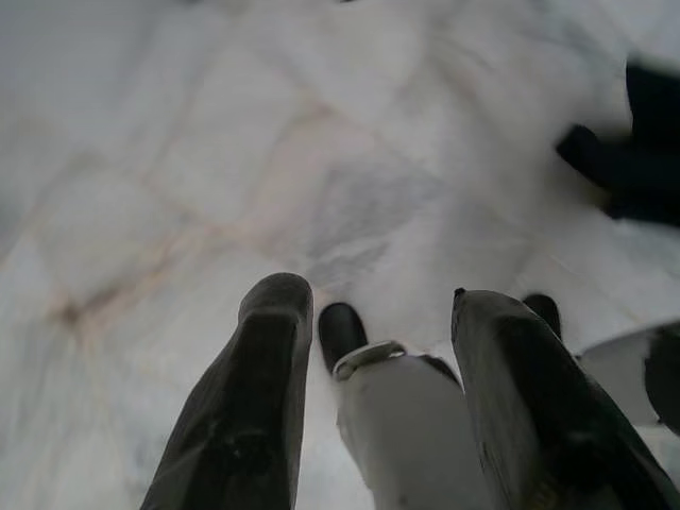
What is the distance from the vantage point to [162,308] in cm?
64.4

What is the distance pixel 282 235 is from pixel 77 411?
0.401 meters

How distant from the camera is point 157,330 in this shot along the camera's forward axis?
644 mm

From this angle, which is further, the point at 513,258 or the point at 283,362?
the point at 513,258

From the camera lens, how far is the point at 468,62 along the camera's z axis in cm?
71.5

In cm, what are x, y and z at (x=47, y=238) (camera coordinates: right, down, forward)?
(-44.1, -2.5, 63.1)

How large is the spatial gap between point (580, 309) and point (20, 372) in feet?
2.881

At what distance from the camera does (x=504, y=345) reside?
2.82 inches

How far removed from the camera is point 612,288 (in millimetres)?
725

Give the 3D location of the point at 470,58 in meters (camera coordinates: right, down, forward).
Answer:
(0.207, -0.327, 0.717)

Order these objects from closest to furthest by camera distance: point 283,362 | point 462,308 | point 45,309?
point 283,362, point 462,308, point 45,309

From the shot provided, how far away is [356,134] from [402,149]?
3.01 inches

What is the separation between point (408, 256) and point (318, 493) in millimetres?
387

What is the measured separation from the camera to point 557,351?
0.228 ft

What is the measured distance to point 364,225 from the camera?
2.216 feet

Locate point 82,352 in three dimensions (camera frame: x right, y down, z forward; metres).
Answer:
(-0.394, 0.145, 0.639)

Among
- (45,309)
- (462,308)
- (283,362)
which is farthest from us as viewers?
(45,309)

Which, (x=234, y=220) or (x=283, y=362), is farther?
(x=234, y=220)

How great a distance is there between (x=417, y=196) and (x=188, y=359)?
43.3 centimetres

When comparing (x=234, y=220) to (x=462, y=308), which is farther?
(x=234, y=220)

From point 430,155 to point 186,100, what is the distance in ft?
1.282

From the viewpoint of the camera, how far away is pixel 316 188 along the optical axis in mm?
670

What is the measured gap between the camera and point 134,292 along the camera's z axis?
64.0 cm
